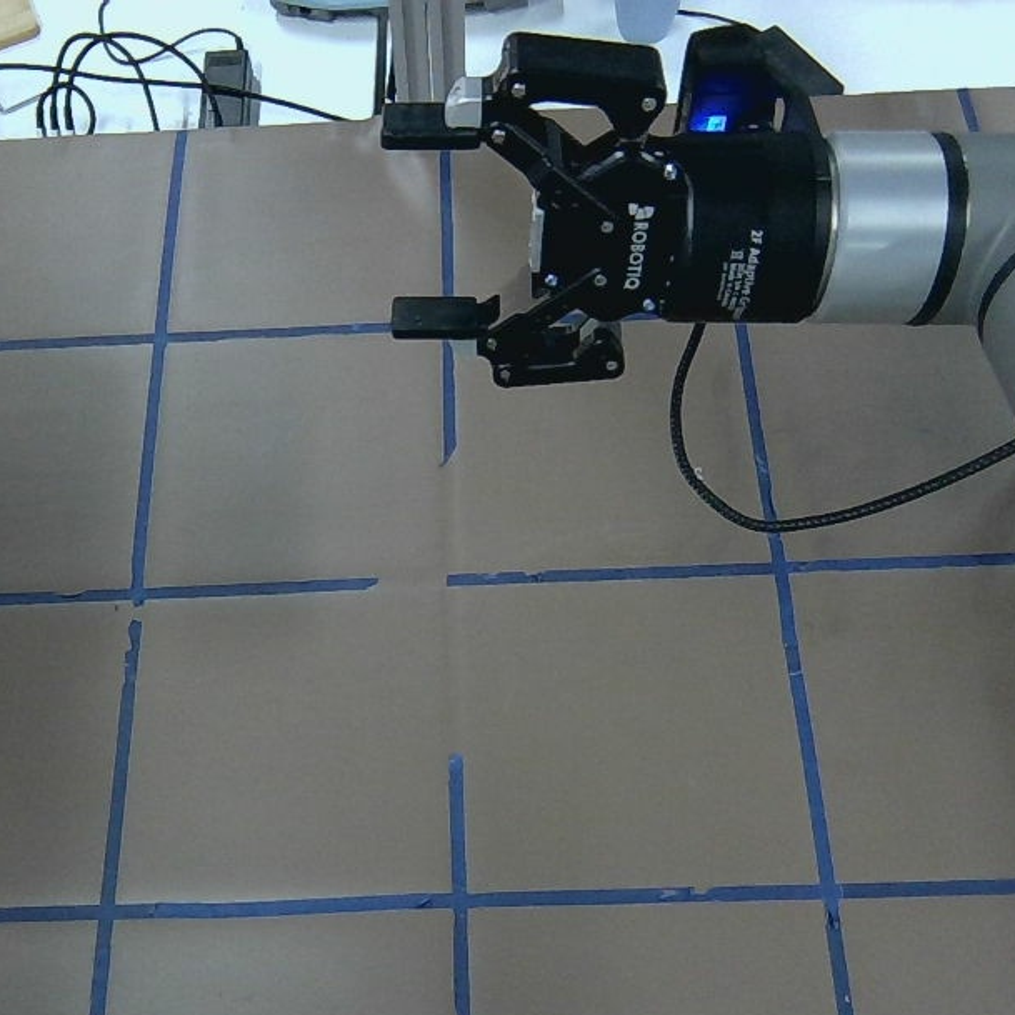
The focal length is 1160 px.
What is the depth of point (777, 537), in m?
0.883
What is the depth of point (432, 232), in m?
1.028
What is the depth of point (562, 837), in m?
0.798
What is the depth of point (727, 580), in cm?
86.9
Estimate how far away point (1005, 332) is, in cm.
42.4
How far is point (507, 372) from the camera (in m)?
0.525
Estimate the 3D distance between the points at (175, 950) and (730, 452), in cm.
55.4
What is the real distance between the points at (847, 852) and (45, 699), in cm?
58.0
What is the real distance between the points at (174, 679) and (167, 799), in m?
0.091
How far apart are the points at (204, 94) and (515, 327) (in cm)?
82.1
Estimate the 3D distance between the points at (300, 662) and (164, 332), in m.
0.330
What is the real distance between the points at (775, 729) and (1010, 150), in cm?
46.3
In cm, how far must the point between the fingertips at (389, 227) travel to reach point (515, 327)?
6.9
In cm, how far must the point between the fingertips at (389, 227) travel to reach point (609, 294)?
9.6
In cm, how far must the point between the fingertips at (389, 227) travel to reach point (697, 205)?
12.5
